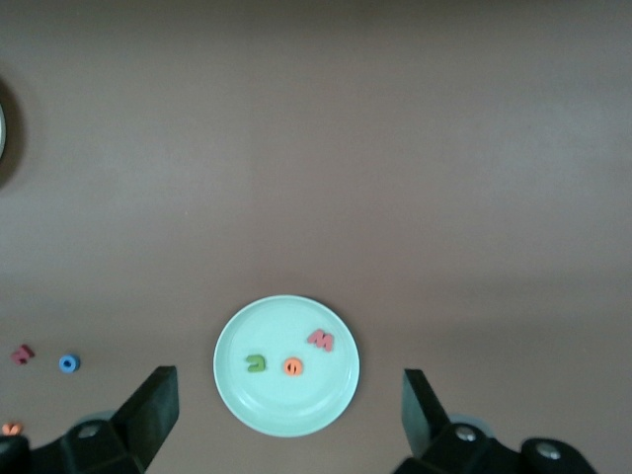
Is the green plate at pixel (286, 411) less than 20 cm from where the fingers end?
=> Nope
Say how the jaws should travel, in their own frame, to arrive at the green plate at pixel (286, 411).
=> Left by 3.0 cm, down by 22.6 cm, forward by 35.0 cm
